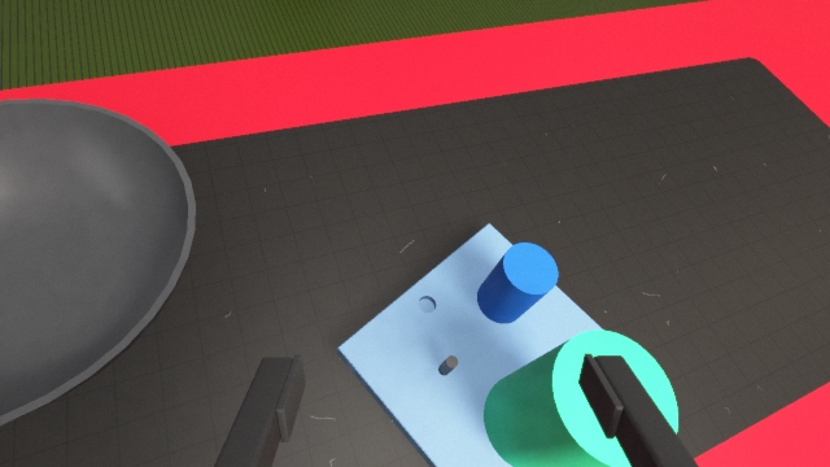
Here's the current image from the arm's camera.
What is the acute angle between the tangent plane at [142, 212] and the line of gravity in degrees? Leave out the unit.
51

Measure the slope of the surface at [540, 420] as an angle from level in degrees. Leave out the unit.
90

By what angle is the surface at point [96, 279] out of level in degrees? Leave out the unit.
0

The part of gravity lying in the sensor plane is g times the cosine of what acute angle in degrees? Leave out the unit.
59

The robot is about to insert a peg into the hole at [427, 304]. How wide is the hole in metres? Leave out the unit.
0.01

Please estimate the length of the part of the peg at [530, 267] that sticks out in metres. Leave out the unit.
0.04

